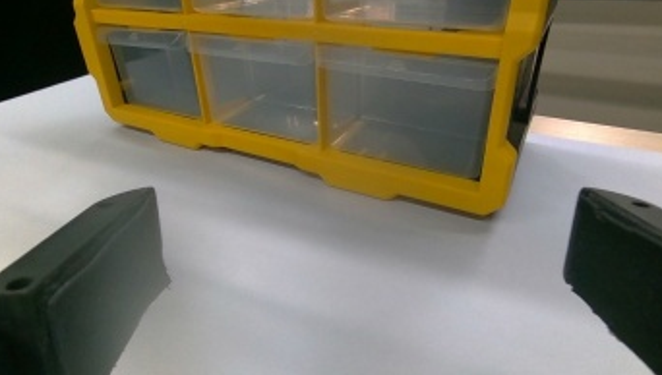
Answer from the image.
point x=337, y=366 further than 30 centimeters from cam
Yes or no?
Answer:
no
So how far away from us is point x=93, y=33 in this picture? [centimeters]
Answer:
Point x=93, y=33 sits about 38.7 centimeters away.
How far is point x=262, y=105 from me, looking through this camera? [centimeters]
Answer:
About 34.4 centimeters from the camera.
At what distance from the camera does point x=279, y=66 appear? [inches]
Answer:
I'd say 12.5 inches.
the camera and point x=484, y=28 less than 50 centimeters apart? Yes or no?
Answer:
yes
